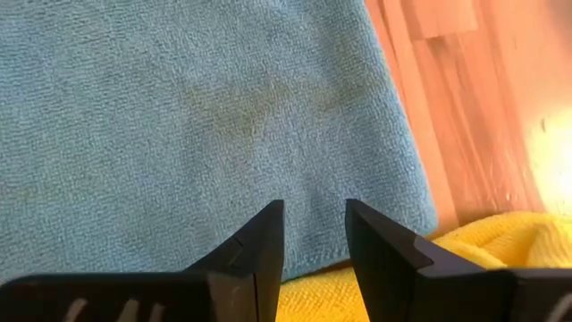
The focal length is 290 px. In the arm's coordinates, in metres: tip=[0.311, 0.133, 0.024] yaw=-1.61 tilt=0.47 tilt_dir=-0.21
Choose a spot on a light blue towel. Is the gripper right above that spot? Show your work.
Light blue towel: pixel (193, 108)
Spot straight below the gripper: (307, 205)
Offset right in the image ≈ -0.056 m
Offset up in the image ≈ 0.047 m
Image right, in the arm's axes = (cos(yaw), sin(yaw)) = (cos(-1.61), sin(-1.61)) = (-0.039, -0.999)
Image up, in the arm's axes = (-sin(yaw), cos(yaw)) = (0.999, -0.039)
Move = offset right · image right + offset up · image up = -0.056 · (-0.039, -0.999) + 0.047 · (0.999, -0.039) = (0.049, 0.054) m
New position = tip + move = (0.311, 0.133) + (0.049, 0.054) = (0.360, 0.187) m
Distance to move = √(0.049² + 0.054²) = 0.073 m
Lined up (within 0.02 m)? 0.073 ≥ 0.02, so no
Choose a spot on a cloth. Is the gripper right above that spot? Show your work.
Cloth: pixel (515, 240)
Spot straight below the gripper: (307, 205)
Offset right in the image ≈ 0.098 m
Offset up in the image ≈ -0.016 m
Image right, in the arm's axes = (cos(yaw), sin(yaw)) = (cos(-1.61), sin(-1.61)) = (-0.039, -0.999)
Image up, in the arm's axes = (-sin(yaw), cos(yaw)) = (0.999, -0.039)
Move = offset right · image right + offset up · image up = 0.098 · (-0.039, -0.999) + (-0.016) · (0.999, -0.039) = (-0.020, -0.097) m
New position = tip + move = (0.311, 0.133) + (-0.020, -0.097) = (0.291, 0.036) m
Distance to move = √((-0.020)² + (-0.097)²) = 0.099 m
Lined up (within 0.02 m)? 0.099 ≥ 0.02, so no
